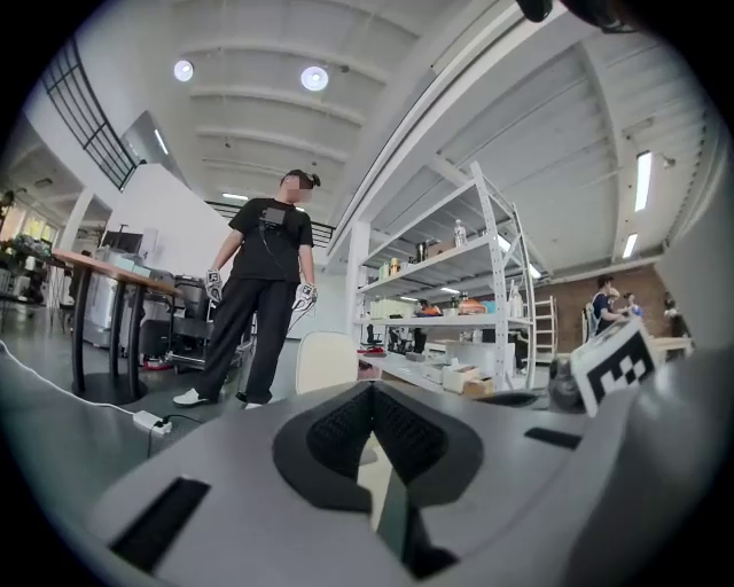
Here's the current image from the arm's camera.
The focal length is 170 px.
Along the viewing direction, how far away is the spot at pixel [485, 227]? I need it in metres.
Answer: 1.3
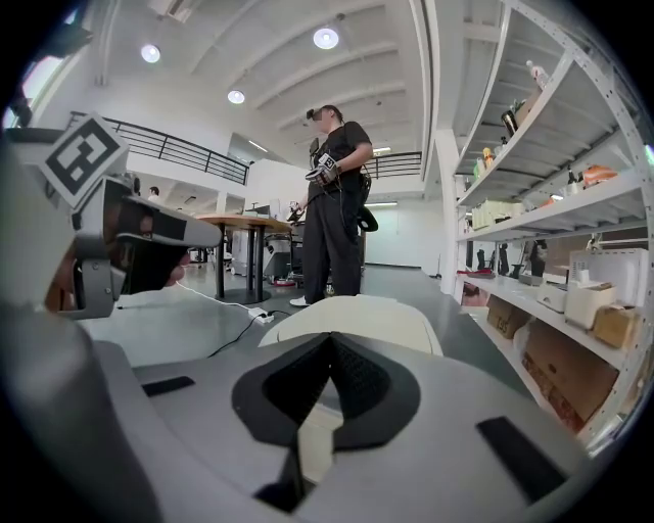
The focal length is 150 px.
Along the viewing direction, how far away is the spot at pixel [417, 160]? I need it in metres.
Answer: 3.8
